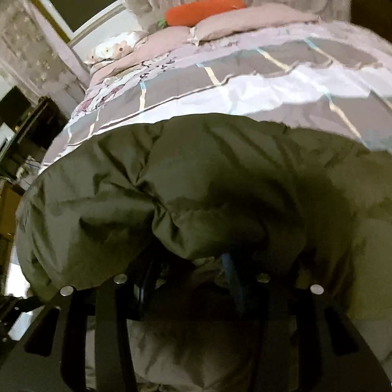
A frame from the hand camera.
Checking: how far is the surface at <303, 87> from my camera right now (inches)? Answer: 12.8 in
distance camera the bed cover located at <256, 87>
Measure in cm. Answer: 37.1 cm
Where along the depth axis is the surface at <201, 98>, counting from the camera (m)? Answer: 0.407 m
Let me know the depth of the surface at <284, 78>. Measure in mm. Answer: 358 mm
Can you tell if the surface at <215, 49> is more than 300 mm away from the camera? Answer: yes
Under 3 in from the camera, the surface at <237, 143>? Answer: no
